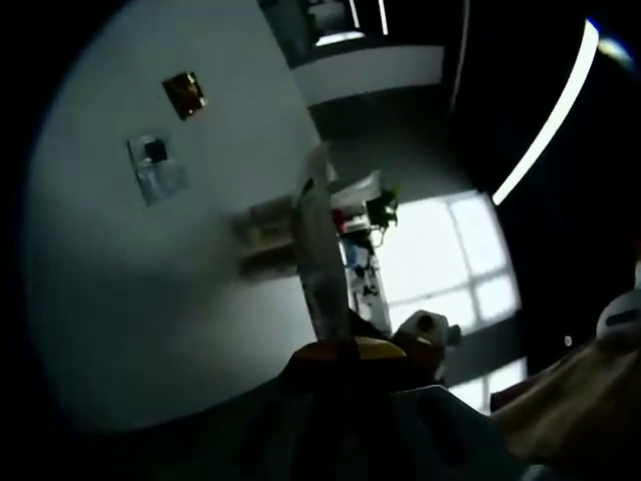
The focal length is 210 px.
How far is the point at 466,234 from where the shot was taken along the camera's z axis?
2220mm

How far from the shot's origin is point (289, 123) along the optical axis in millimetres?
605

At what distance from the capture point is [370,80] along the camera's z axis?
7.006 feet

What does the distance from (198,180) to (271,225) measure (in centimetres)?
10.7

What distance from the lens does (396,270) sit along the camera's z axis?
228.9cm

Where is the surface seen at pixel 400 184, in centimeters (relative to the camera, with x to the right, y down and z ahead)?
(75.7, -77.5, 254.2)

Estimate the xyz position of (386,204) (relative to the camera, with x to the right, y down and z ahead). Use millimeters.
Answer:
(243, -219, 1096)

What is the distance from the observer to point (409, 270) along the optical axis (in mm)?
2258

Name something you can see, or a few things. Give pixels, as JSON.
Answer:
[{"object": "pouch", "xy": [318, 256]}]

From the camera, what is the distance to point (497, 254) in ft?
6.757

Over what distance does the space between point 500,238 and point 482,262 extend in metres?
0.429

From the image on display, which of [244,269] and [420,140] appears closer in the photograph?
[244,269]

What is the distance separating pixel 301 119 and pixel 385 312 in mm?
1828

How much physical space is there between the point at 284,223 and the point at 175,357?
0.632ft

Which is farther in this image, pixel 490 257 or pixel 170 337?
pixel 490 257

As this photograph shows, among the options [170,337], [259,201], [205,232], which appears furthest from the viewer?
[259,201]

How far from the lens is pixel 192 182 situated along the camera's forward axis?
6.95 inches

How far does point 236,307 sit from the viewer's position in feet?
0.704
